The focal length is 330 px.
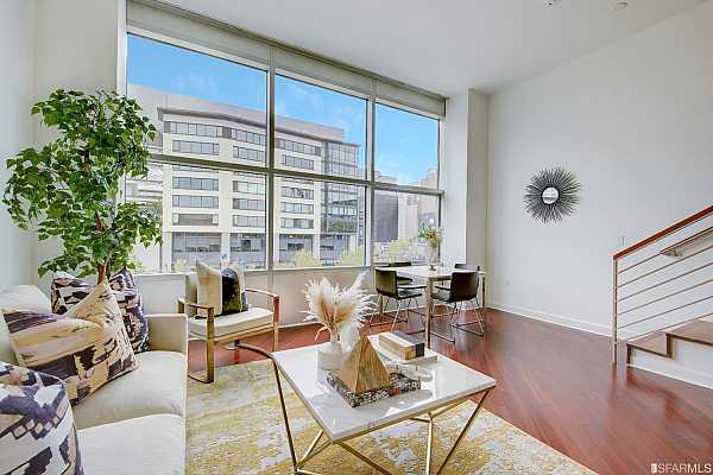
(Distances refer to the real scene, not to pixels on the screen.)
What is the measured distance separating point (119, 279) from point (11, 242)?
3.01 feet

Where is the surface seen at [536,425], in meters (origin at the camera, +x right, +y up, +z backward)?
(1.13, -1.18, -2.08)

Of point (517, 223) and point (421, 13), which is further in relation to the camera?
point (517, 223)

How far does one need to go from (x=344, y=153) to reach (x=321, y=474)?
151 inches

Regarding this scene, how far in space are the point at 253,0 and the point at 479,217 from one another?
4.20 m

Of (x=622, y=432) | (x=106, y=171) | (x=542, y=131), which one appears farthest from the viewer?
(x=542, y=131)

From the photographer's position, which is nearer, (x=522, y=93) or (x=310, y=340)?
(x=310, y=340)

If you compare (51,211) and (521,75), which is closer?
(51,211)

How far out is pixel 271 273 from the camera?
404cm

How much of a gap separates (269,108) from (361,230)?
206 centimetres

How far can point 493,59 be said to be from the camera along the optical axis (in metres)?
4.41

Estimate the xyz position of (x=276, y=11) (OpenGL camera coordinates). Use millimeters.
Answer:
(-838, 2365, -3463)

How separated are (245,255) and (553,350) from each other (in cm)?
354

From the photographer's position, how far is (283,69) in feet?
13.6

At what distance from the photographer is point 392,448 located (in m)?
1.80

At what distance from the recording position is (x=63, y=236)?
7.44 feet

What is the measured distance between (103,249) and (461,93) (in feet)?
17.0

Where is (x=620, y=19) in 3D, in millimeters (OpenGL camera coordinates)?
(2825, 2330, -3541)

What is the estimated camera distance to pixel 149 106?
346 cm

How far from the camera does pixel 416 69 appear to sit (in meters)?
4.66

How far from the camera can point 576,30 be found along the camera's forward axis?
373 centimetres

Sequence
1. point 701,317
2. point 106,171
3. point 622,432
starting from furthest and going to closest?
point 701,317, point 106,171, point 622,432

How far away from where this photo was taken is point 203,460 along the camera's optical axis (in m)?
1.70
